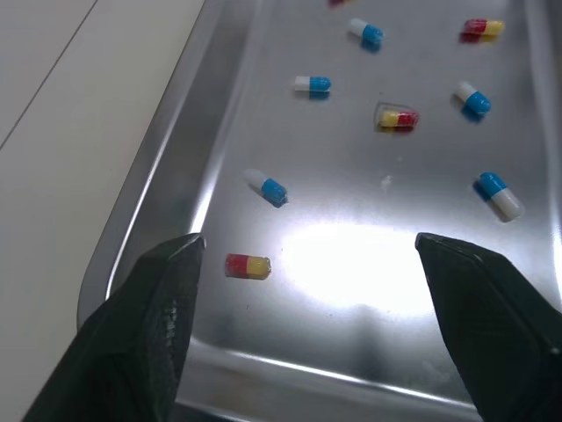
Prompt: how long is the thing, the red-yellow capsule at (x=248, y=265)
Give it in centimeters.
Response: 2.1 cm

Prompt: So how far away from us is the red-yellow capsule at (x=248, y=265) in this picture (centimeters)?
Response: 15.2 cm

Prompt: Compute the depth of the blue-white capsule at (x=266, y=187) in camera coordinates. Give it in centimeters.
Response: 16.7 cm

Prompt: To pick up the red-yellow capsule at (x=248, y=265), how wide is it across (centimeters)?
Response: 1.0 cm

